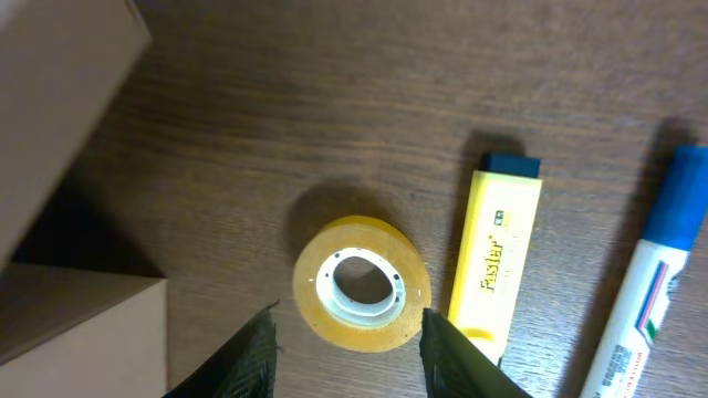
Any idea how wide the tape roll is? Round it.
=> about 2 inches
